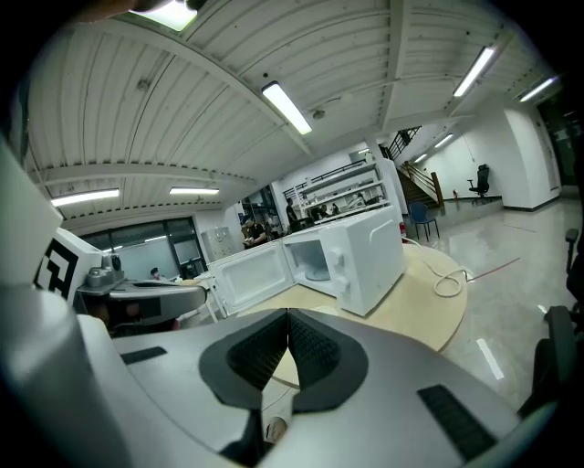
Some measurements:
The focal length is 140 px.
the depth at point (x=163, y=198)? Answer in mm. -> The camera sees point (x=163, y=198) at a depth of 2852 millimeters.
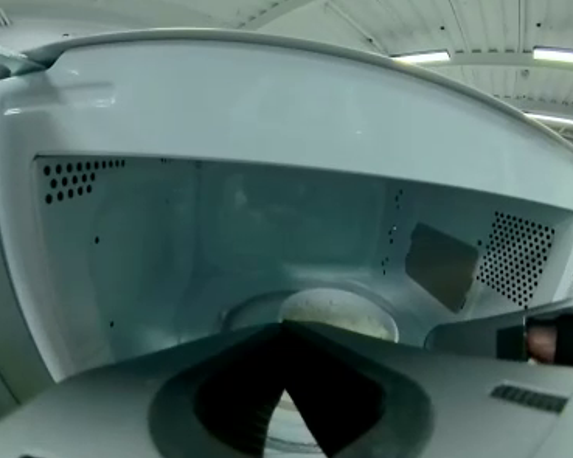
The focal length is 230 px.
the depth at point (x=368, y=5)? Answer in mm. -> The camera sees point (x=368, y=5) at a depth of 1892 millimeters.
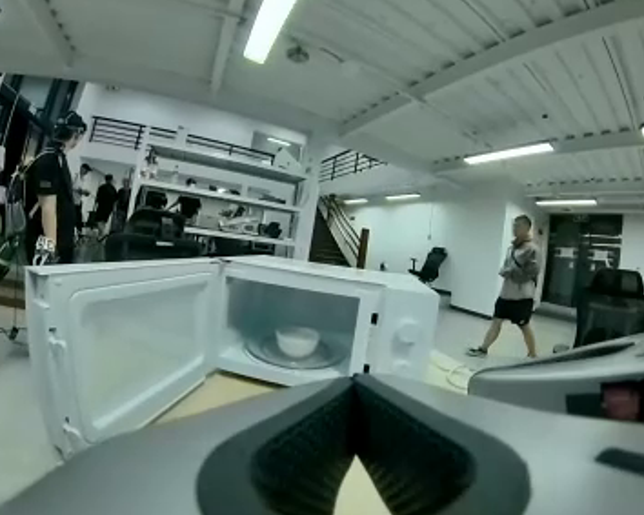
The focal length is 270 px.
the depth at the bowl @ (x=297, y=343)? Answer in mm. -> The camera sees the bowl @ (x=297, y=343) at a depth of 603 millimeters.
